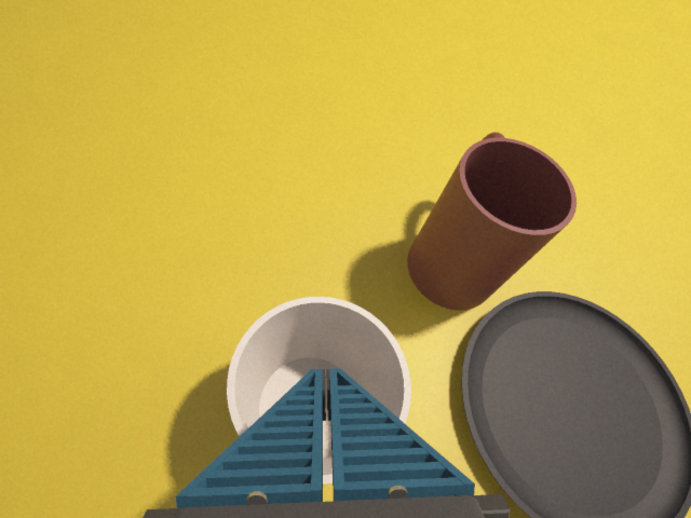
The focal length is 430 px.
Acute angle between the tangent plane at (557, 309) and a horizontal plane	20 degrees
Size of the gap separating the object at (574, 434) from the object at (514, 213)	0.8 centimetres
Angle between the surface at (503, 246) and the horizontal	90 degrees
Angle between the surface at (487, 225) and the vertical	1 degree
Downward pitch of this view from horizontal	59 degrees
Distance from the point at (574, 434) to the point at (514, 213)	15.1 centimetres
